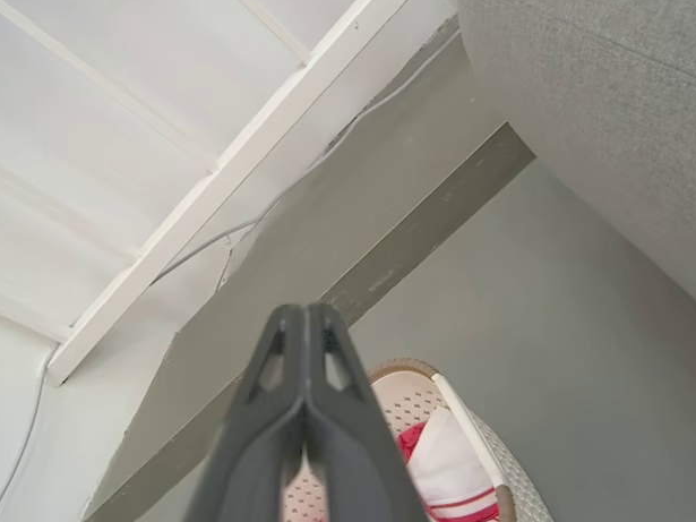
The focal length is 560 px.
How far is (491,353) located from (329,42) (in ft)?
1.435

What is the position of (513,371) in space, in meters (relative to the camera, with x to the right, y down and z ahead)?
(0.169, 0.114, 0.588)

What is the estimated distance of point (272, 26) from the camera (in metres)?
0.698

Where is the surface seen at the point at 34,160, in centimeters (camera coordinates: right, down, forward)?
(-54.9, -17.8, 92.5)

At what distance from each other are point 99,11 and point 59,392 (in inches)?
24.83

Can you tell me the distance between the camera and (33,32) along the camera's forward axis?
624mm

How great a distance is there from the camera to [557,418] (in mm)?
532

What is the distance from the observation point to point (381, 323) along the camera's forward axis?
76.0 cm

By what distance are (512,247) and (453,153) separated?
0.483 ft

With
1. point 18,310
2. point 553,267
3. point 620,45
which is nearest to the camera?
point 620,45

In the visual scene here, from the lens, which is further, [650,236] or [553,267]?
[553,267]

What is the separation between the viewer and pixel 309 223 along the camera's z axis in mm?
909

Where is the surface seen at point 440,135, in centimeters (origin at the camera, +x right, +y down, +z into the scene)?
(12.6, -17.0, 77.7)

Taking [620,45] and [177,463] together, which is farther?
[177,463]

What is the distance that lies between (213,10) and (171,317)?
1.819 ft

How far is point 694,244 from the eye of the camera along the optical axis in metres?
0.289

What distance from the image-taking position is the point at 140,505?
0.914 meters

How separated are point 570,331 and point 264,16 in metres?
0.507

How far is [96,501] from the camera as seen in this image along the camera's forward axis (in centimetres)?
90.5

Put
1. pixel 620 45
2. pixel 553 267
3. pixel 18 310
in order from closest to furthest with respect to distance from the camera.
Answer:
pixel 620 45 → pixel 553 267 → pixel 18 310

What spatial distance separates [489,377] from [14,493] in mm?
768

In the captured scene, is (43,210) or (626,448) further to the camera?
(43,210)

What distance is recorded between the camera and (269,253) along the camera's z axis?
0.958m
